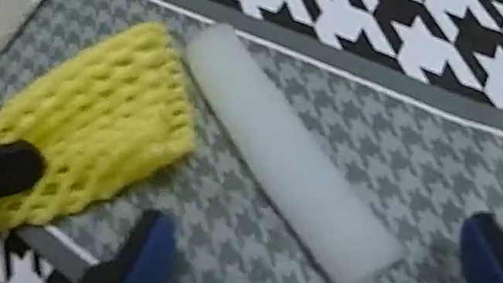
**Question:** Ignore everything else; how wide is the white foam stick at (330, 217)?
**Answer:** 22 mm, roughly.

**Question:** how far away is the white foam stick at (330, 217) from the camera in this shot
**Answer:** 135 mm or so.

